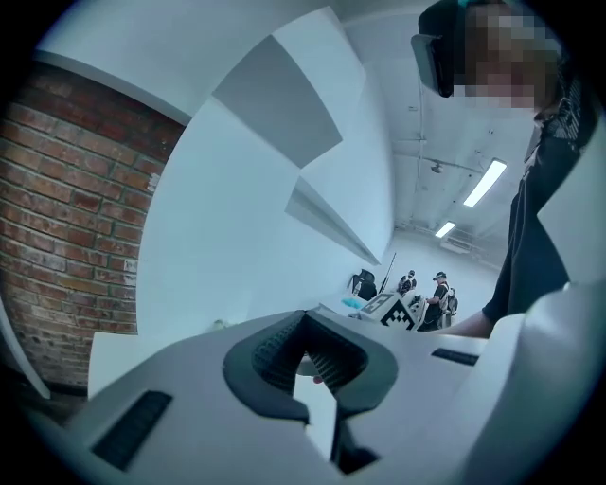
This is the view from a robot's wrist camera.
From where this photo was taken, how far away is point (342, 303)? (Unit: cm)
It's 111.1 centimetres away.
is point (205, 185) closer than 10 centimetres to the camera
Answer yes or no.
no
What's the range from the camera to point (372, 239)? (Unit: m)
Estimated at 1.697 metres.
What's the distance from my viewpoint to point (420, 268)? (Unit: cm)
The depth is 308.0 centimetres.
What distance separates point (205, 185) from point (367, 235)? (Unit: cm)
I'd say 150.9 centimetres.
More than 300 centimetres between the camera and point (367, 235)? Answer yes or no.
no
